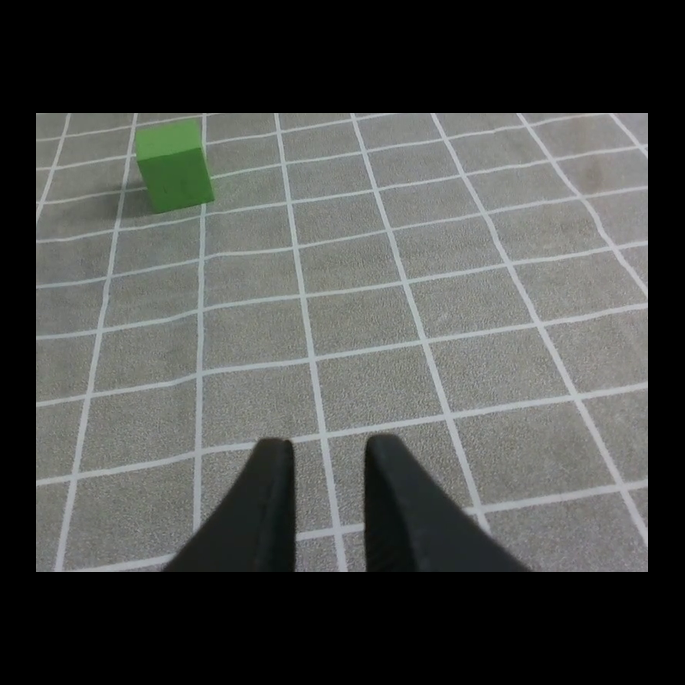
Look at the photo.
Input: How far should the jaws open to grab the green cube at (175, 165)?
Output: The green cube at (175, 165) measures 3.5 cm across.
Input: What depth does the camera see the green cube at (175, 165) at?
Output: The image puts the green cube at (175, 165) at a depth of 37.3 cm.
